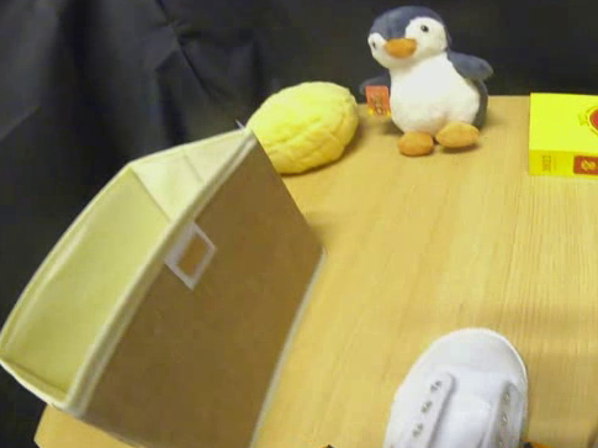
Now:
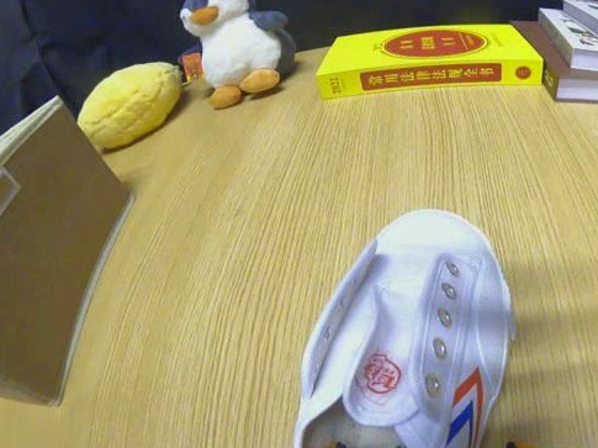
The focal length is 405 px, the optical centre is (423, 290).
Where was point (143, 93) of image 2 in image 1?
[324, 123]
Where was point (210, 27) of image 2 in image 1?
[405, 62]
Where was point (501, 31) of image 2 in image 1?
out of view
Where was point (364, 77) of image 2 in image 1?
[577, 160]
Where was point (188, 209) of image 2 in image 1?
[397, 285]
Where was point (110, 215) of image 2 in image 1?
[305, 272]
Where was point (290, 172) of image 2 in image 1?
[514, 266]
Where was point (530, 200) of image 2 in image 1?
out of view
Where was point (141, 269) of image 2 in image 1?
[344, 347]
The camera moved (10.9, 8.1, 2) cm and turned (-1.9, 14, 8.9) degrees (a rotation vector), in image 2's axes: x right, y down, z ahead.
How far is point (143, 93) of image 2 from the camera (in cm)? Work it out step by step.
In image 1: (324, 123)
Lens distortion: too large to triangulate
Estimated depth ≈ 38.5 cm
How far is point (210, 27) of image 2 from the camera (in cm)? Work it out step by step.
In image 1: (405, 62)
Lens distortion: too large to triangulate
Estimated depth ≈ 36.2 cm
